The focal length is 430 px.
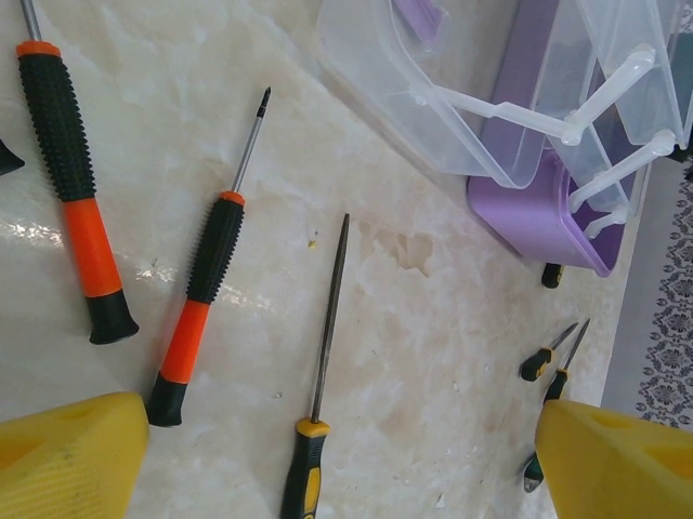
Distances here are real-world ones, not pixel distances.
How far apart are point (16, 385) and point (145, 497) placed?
0.071m

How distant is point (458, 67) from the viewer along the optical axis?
0.289m

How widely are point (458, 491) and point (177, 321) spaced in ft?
1.013

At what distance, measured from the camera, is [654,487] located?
0.201 feet

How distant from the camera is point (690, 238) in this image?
2.317 ft

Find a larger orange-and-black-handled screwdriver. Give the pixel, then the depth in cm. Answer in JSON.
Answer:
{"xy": [76, 183], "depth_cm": 13.3}

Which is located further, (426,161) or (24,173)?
(426,161)

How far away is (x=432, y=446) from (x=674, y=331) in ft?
1.951

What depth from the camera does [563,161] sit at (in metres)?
0.241

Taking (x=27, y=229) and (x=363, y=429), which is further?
(x=363, y=429)

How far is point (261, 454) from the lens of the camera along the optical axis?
210 mm

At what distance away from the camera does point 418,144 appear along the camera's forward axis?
0.856 feet

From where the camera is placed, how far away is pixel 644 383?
2.261 feet

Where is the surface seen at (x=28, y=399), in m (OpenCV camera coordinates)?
(-0.103, 0.045, 0.140)

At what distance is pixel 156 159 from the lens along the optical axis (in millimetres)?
160

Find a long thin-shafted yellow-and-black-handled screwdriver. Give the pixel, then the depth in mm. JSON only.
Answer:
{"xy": [324, 356], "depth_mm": 230}

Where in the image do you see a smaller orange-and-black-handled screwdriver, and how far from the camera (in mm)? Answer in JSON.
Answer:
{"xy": [200, 292], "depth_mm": 167}

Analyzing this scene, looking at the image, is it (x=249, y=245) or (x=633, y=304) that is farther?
(x=633, y=304)

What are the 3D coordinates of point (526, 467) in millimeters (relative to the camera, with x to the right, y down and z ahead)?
(207, 226, 465)

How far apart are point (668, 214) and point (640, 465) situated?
0.862 metres
